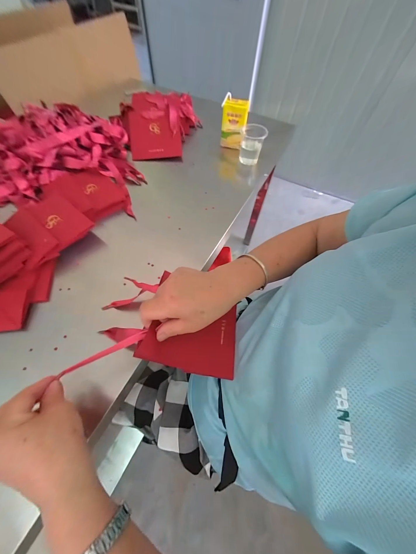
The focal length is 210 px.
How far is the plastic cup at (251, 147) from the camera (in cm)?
58.4
